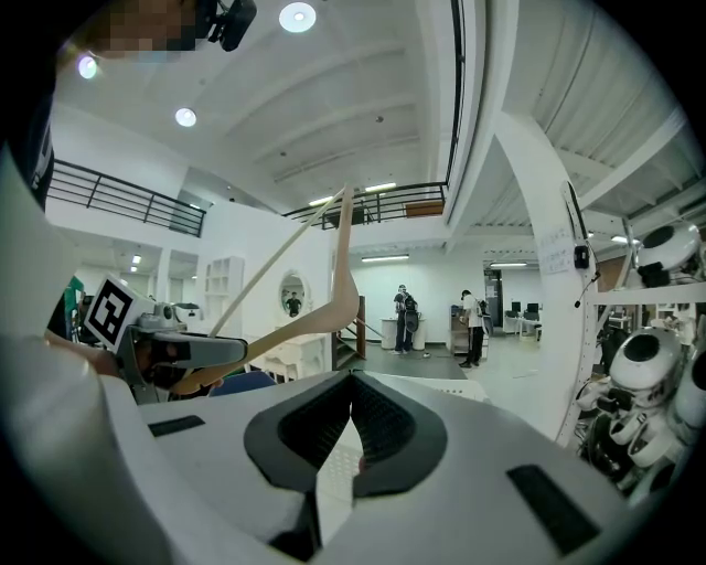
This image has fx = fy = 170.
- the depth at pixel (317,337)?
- Maybe 6.1 feet.
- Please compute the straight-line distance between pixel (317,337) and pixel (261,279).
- roughly 4.2 feet
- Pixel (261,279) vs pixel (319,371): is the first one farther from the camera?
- Yep.
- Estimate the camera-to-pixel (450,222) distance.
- Its depth is about 9.0 feet.
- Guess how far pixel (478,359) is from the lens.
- I'd estimate 10.1 feet.
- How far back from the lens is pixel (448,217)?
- It's about 8.9 feet away.
